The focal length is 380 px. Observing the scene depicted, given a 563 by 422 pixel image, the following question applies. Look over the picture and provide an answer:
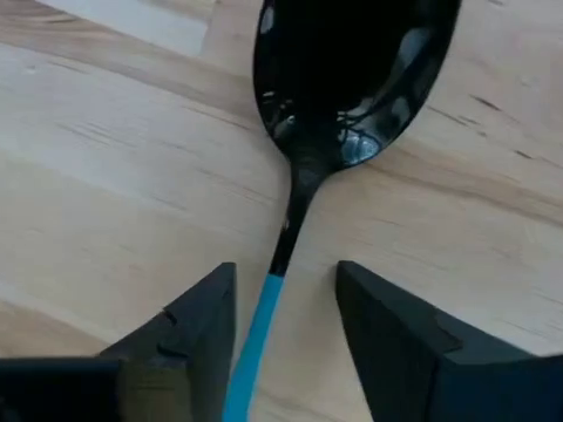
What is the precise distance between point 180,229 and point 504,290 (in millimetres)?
91

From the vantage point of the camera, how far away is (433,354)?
0.207ft

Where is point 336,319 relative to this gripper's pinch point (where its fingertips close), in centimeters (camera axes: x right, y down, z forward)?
(1.3, 1.3, 0.2)

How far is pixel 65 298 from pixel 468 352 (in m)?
0.115

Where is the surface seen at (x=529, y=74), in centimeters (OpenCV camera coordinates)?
(5.8, -3.2, 9.2)

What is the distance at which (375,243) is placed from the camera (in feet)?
0.344

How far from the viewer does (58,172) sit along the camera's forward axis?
10.8 cm

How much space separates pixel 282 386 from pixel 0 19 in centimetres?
13.4

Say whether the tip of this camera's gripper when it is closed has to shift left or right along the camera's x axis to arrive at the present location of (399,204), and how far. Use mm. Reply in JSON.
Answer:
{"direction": "right", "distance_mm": 28}

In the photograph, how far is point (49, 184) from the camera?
109 mm

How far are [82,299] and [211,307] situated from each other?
2.66 inches

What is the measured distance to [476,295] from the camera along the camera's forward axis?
106 millimetres

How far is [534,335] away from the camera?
0.353 ft

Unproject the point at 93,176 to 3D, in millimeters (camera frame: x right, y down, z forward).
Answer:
(-55, -10, 107)

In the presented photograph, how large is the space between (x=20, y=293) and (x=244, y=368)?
3.07 inches

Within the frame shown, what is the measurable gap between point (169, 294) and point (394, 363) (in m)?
0.069

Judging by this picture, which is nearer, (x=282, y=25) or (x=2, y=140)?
(x=282, y=25)

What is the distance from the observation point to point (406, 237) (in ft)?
0.341

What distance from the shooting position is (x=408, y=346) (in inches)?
2.77

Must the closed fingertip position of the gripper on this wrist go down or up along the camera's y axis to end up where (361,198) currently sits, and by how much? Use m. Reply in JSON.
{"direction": "up", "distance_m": 0.022}

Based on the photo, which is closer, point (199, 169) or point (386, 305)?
point (386, 305)

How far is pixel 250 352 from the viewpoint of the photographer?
11.3 cm

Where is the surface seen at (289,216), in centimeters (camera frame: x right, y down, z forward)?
(0.2, 0.1, 10.1)

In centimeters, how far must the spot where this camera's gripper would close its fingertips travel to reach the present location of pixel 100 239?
5.9
